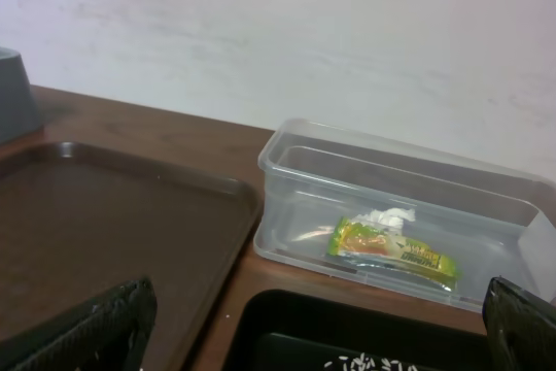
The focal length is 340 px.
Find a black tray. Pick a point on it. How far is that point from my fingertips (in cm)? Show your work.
Where the fingertips would meet: at (314, 306), depth ≈ 9.5 cm
Black tray: at (299, 330), depth ≈ 26.4 cm
Ahead = object depth - fingertip depth = 26.4 - 9.5 = 16.9 cm
Right of the fingertips ≈ -1.3 cm
Down from the fingertips ≈ 8.1 cm
Distance = √(ahead² + right² + down²) = √(16.9² + (-1.3)² + 8.1²) = 18.8 cm
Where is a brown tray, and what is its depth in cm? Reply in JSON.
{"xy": [106, 216], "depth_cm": 34.2}
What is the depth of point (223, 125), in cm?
59.3
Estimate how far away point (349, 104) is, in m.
0.584
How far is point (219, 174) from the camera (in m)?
0.424
